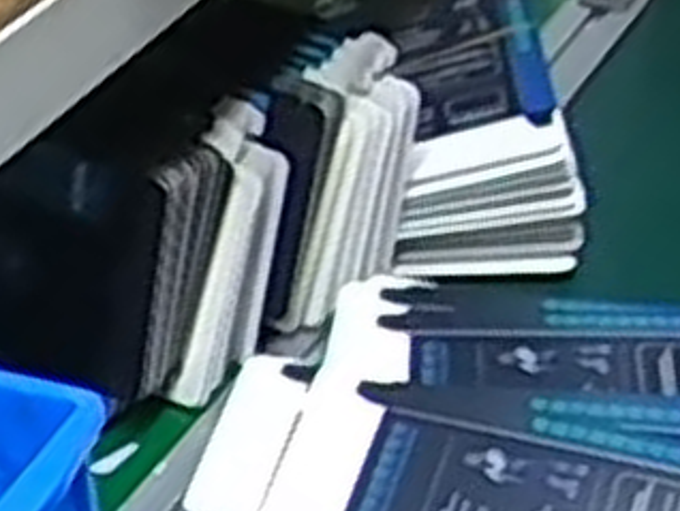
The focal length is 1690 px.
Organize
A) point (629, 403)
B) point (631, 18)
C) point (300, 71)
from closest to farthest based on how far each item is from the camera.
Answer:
point (629, 403), point (300, 71), point (631, 18)

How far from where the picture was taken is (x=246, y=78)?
714 millimetres

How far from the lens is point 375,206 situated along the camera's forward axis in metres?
0.732

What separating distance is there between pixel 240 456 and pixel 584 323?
15.4 centimetres

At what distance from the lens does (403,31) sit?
0.843m

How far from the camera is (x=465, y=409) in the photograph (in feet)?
2.119

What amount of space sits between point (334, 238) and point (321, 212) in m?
0.015

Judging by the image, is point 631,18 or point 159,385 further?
point 631,18

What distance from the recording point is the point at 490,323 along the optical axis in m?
0.700

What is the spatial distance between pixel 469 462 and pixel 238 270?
0.132m

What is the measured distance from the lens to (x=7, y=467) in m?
0.531

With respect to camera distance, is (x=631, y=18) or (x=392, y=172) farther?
(x=631, y=18)

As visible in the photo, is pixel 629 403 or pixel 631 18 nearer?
pixel 629 403

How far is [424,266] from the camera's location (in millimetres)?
750

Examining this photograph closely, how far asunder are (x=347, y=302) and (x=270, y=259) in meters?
0.039

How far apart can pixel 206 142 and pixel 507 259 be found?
15.6 cm

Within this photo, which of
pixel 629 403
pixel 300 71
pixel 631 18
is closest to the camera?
pixel 629 403

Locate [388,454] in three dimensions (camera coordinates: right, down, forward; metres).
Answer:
(0.018, 0.074, 0.625)

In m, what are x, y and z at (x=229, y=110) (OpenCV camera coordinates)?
(-0.045, -0.059, 0.687)

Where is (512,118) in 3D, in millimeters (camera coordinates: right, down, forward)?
(76, -61, 764)

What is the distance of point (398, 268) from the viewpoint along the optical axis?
74.4 centimetres

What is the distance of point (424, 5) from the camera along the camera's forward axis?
2.838 feet

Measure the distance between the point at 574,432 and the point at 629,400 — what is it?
0.098 ft
